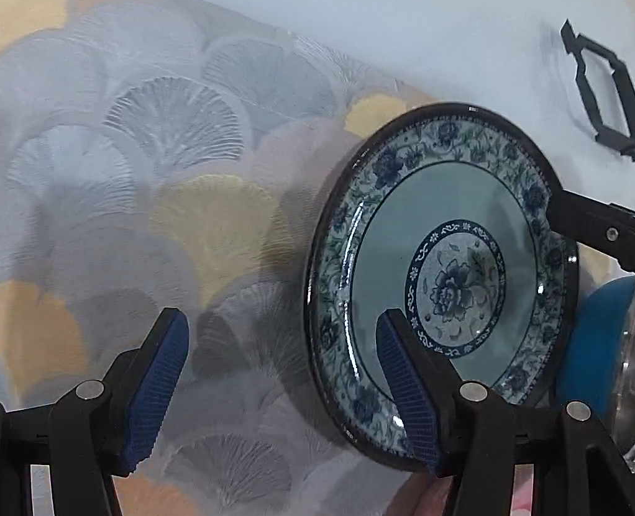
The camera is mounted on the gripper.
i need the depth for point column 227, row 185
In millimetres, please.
141 millimetres
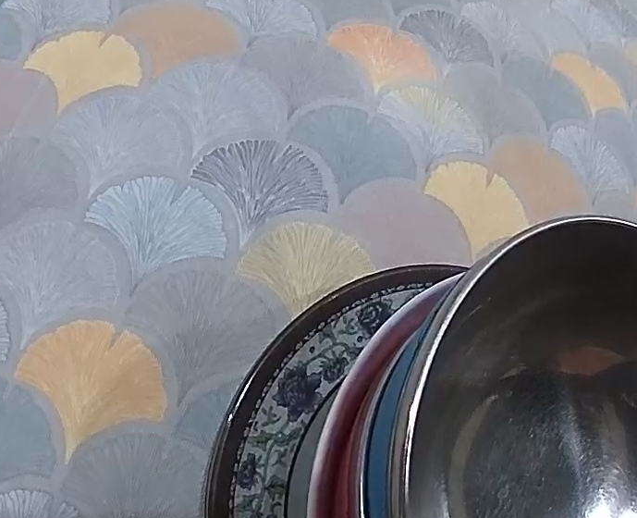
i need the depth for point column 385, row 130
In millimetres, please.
260 millimetres
